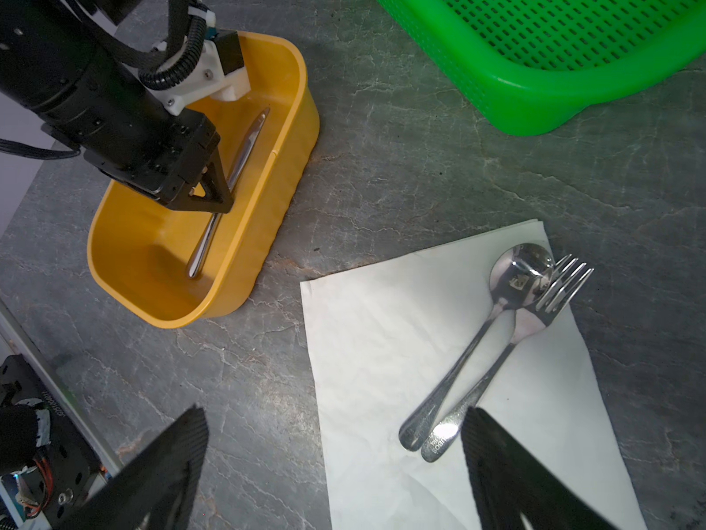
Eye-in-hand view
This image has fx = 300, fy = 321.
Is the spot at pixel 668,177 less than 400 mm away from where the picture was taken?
Yes.

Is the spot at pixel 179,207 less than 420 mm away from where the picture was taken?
Yes.

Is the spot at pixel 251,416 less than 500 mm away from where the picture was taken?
Yes.

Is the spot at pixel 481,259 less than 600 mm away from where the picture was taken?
Yes.

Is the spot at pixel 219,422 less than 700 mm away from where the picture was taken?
Yes.

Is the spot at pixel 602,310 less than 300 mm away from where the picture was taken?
Yes.

